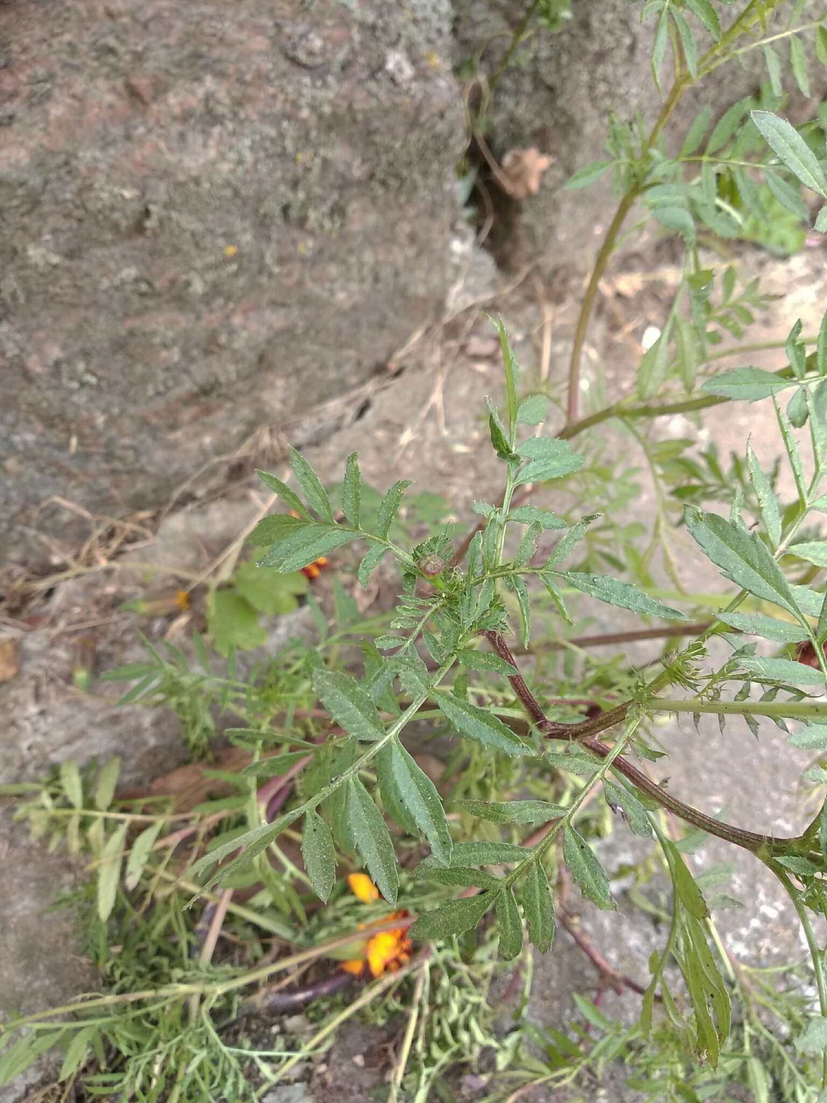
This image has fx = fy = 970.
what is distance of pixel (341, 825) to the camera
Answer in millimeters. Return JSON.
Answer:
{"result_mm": 212}
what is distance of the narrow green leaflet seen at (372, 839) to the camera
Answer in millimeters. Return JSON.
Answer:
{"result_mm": 205}
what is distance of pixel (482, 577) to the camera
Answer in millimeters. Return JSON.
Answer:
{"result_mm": 218}
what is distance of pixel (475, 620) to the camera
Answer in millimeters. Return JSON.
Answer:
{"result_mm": 216}
